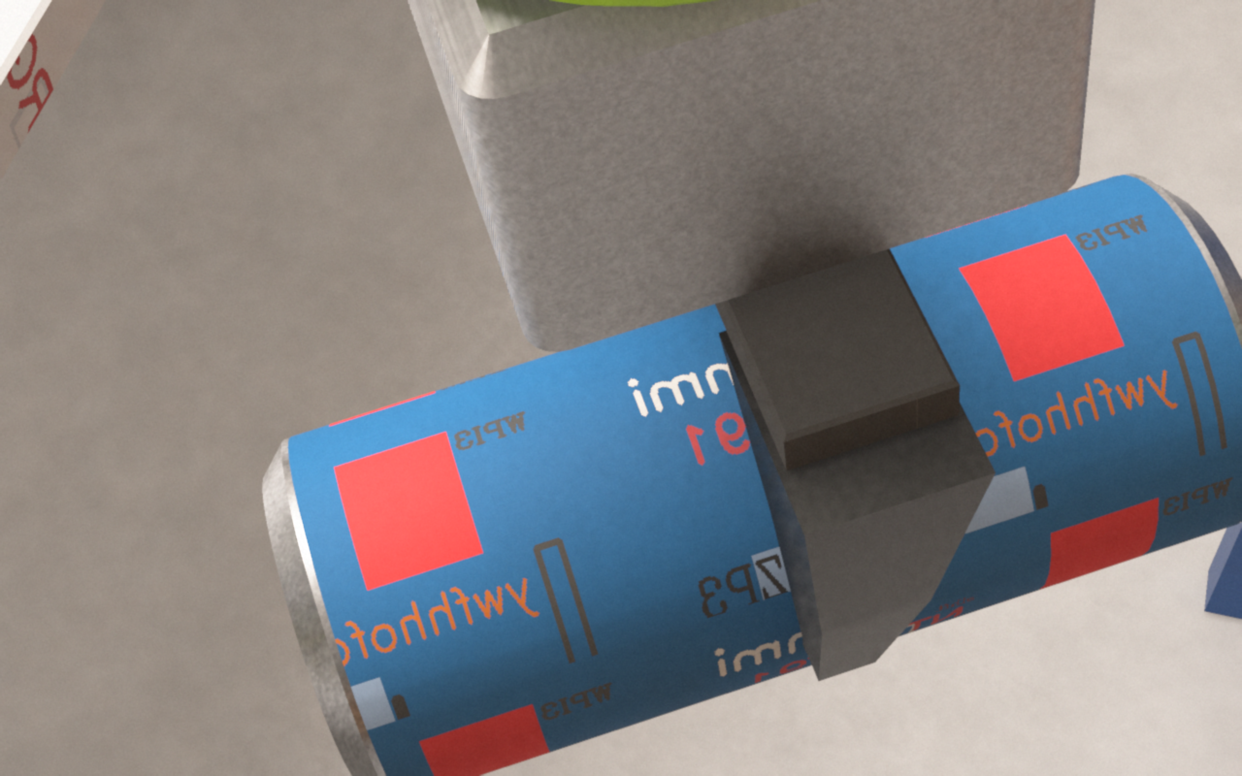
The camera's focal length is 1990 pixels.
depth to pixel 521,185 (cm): 17.5
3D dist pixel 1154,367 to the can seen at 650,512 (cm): 6.9
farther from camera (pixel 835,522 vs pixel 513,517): pixel 513,517
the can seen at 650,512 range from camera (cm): 25.6
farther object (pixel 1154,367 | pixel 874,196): pixel 1154,367
